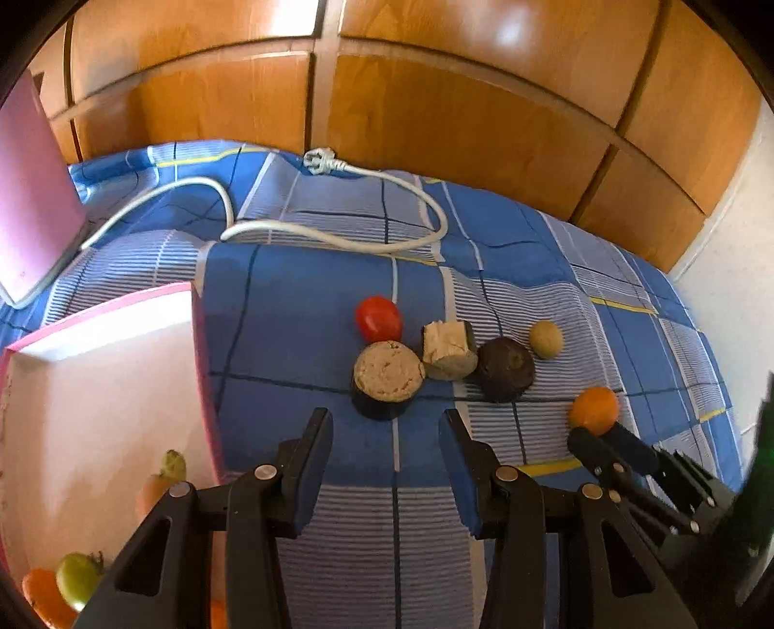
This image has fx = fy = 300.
Suppose a calibration error shifted a marker from the tan cut chunk to the carrot. In which direction is the shift, right or left?
Left
If I nudge the carrot closer to the red tomato at [379, 319], which way does it travel in the photo, right or left?
Right
In a depth map from this camera where larger values mean farther, would the carrot have a larger value than the red tomato at [379, 319]?
No
